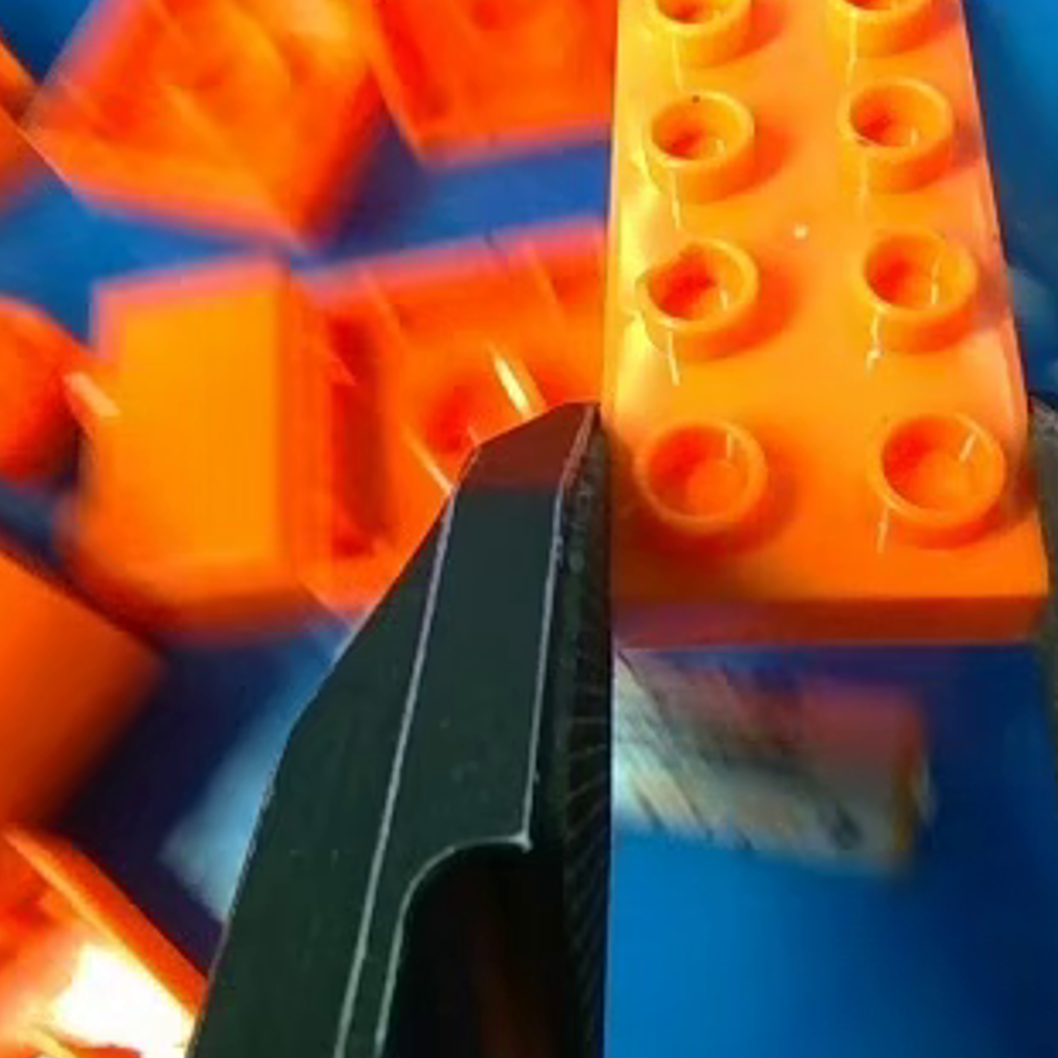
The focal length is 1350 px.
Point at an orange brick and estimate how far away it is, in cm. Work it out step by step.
Location: (810, 356)
Endpoints: (609, 315), (1005, 292)
Apparent size = sqrt((1005 - 609)**2 + (315 - 292)**2) = 397 px
Actual size ~ 2.9 cm
Depth = focal length * actual size / apparent size = 1350 * 2.9 / 397 = 9.9 cm
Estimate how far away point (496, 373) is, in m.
0.124
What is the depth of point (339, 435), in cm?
12.3
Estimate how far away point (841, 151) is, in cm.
10.6
